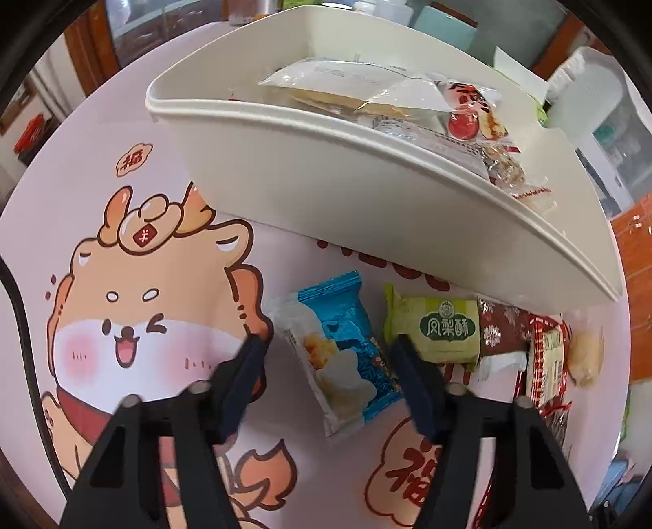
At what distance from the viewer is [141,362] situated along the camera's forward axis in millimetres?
108

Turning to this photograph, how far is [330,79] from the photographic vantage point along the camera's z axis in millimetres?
139

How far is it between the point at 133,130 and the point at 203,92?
14.6cm

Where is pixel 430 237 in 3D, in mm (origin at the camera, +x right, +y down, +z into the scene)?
(49, -18, 107)

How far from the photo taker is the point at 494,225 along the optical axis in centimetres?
8.1

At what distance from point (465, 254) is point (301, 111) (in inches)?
3.85

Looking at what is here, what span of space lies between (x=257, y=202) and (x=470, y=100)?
218mm

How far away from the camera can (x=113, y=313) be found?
113 millimetres

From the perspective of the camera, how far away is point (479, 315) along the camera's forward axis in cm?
13.1

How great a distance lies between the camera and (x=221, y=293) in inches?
5.07

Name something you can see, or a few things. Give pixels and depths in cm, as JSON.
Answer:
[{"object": "cream bin", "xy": [367, 195], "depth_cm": 9.2}, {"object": "pink printed tablecloth", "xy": [285, 252], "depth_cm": 14.2}, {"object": "blue rice-cracker packet", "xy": [342, 354], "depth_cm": 10.7}]

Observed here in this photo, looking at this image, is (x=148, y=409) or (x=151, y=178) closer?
(x=148, y=409)

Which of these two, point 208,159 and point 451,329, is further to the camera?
point 451,329

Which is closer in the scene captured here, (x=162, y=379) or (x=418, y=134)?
(x=162, y=379)

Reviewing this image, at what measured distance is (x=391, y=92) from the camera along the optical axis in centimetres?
14.3

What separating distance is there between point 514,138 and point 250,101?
310 mm

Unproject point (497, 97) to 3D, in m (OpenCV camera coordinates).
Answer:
(0.200, -0.205, 0.180)

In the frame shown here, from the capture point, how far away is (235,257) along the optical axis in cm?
13.6
